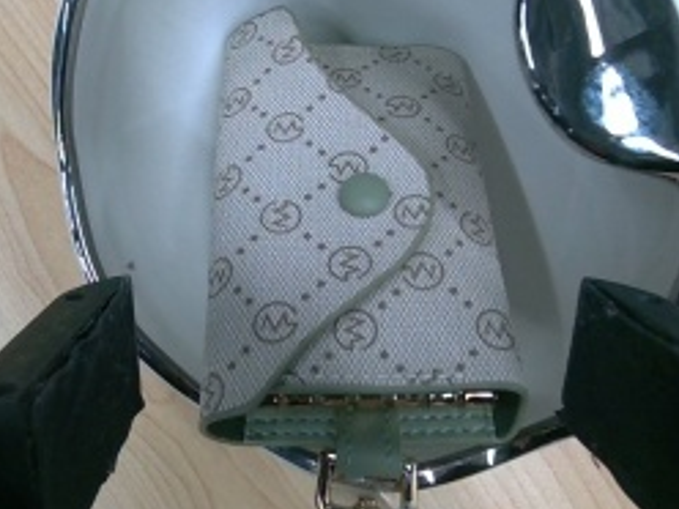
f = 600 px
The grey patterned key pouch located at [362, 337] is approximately 5.8 cm in width.
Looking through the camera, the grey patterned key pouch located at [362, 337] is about 11.4 cm away.
